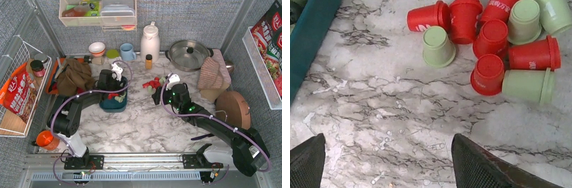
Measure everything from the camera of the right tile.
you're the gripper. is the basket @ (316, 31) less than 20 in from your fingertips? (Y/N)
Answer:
Y.
